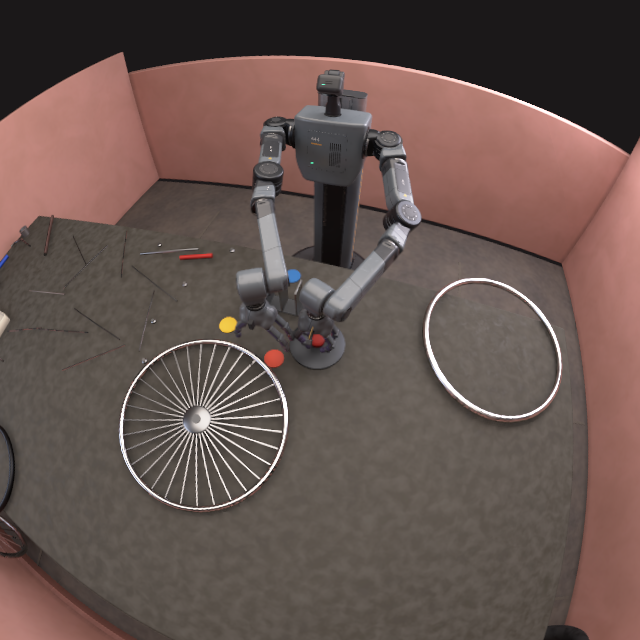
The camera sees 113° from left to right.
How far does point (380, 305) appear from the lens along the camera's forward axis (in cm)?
127.6

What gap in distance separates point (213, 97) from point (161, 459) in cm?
272.7

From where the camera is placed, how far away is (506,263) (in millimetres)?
2493

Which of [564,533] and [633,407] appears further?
[633,407]

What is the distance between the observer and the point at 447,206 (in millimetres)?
2554

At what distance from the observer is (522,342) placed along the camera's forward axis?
1.188 meters

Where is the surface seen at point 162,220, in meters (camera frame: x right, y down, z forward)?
(-1.485, -0.938, 2.724)

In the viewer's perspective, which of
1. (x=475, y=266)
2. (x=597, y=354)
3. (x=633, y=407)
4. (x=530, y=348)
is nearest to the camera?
(x=530, y=348)

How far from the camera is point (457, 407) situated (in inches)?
41.08

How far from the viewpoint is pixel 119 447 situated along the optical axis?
0.930 metres

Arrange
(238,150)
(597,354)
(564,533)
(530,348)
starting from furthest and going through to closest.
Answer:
(238,150), (597,354), (530,348), (564,533)

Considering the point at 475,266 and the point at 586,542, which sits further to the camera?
the point at 475,266

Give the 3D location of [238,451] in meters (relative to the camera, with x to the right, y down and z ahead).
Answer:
(-0.260, 0.419, 0.957)

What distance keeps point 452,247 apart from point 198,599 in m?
2.815

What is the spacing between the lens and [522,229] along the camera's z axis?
2.444 metres

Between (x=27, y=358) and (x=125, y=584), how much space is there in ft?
3.593

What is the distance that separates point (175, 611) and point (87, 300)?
134.8 centimetres

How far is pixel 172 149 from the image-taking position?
278.0 centimetres

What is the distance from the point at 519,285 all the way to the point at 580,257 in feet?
2.344

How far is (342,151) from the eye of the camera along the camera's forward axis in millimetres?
1155

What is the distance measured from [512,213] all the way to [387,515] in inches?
101.72

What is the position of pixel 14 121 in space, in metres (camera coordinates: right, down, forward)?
(-2.155, -1.400, 1.243)

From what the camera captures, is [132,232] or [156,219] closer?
[132,232]
